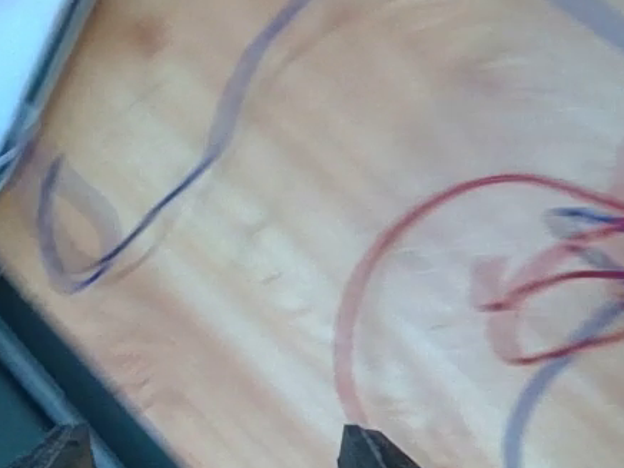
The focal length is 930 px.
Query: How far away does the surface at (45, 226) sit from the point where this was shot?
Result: About 368 millimeters from the camera.
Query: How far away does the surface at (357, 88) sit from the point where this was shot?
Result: About 299 millimeters from the camera.
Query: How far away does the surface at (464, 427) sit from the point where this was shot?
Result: About 283 millimeters from the camera.
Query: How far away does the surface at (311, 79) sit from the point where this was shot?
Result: About 307 millimeters from the camera.
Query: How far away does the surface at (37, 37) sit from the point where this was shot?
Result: About 356 millimeters from the camera.
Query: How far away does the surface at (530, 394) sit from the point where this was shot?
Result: About 273 millimeters from the camera.
